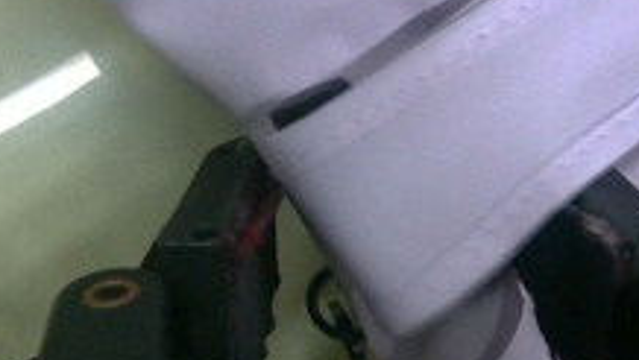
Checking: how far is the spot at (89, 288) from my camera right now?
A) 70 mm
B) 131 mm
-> A) 70 mm
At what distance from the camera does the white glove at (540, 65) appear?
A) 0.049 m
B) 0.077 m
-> B) 0.077 m
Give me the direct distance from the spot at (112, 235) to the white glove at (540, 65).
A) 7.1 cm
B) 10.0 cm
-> B) 10.0 cm
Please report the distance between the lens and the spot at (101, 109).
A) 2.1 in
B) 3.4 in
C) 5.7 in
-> C) 5.7 in
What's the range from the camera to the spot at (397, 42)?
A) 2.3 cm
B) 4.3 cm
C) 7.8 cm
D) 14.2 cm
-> C) 7.8 cm
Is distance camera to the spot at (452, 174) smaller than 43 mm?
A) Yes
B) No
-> B) No
